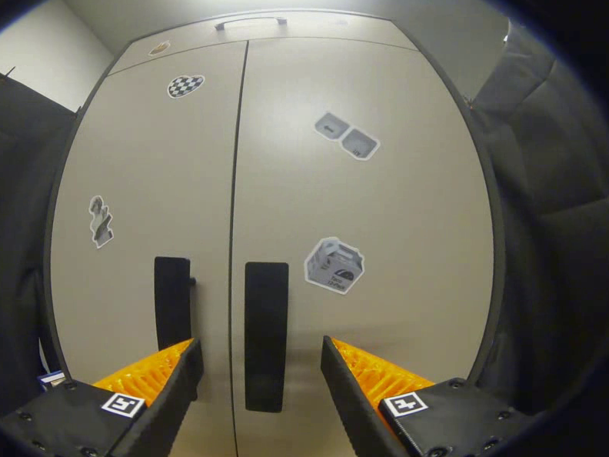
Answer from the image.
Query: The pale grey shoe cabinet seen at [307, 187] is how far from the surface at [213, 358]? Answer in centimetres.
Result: Approx. 17.5 centimeters
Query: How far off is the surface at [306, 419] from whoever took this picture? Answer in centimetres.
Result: Approx. 15.8 centimeters
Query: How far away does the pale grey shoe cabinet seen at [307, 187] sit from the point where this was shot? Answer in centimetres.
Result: Approx. 19.1 centimeters
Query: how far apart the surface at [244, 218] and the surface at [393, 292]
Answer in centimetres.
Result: Approx. 13.2 centimeters
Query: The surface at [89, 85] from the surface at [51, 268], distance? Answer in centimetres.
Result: Approx. 32.6 centimeters
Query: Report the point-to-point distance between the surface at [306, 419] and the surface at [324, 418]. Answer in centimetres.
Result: Approx. 1.6 centimeters
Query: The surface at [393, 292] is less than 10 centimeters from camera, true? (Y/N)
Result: N
